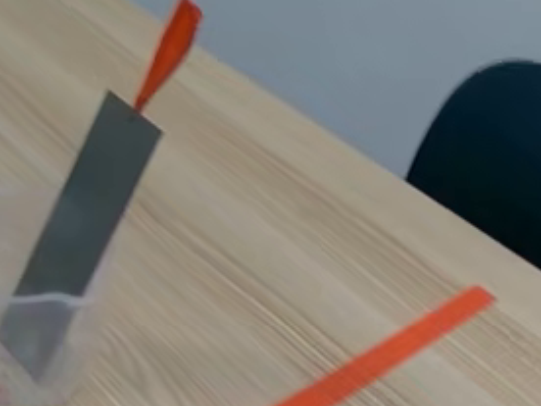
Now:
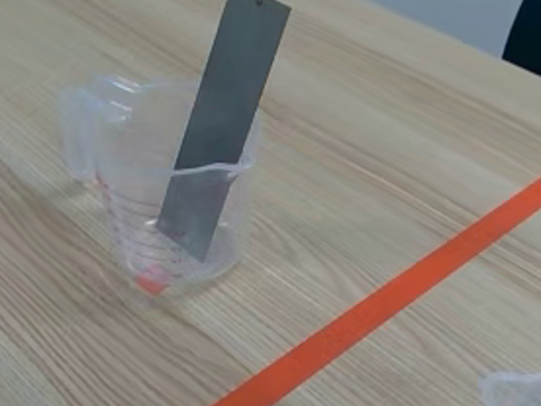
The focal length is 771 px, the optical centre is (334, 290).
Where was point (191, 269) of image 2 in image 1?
[24, 391]
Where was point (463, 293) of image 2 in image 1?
out of view
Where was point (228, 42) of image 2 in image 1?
[93, 154]
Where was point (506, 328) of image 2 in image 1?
out of view
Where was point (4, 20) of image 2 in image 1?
out of view
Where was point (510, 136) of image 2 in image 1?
[399, 267]
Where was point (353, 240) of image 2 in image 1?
[213, 371]
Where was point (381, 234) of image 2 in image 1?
[245, 367]
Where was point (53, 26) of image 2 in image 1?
out of view
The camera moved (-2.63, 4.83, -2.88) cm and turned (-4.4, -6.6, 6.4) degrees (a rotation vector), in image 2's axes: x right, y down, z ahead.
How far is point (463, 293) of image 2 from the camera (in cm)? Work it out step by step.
Same point in image 1: out of view, so can't triangulate
Depth ≈ 45.1 cm
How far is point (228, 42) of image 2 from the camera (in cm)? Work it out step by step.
Same point in image 1: (93, 154)
Lens distortion: small
Corrected for the turn = (93, 154) rotated by (4.4, 6.6, -6.4) degrees = (168, 120)
Disparity in y = 120 − 42 = 78 px
Pixels from centre = 120 − 290 = -170 px
Depth = (focal length × move down − pixels from centre × move ahead) ÷ disparity = (771 × 4.83 − (-170) × (-2.88)) ÷ 78 = (3723.93 − 489.6) ÷ 78 = 3234.33 ÷ 78 = 41.5 cm
